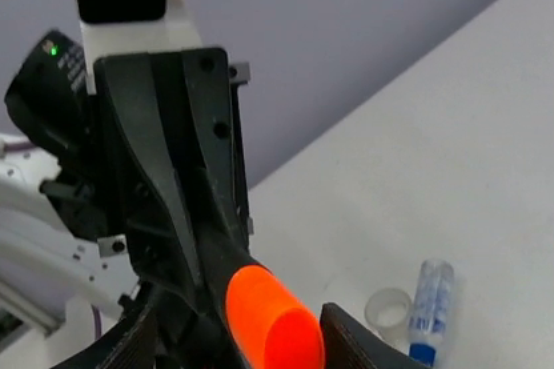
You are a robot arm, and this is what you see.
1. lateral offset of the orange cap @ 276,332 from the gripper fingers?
0.3 inches to the right
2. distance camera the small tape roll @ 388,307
around 21.5 inches
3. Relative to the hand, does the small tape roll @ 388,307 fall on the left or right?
right
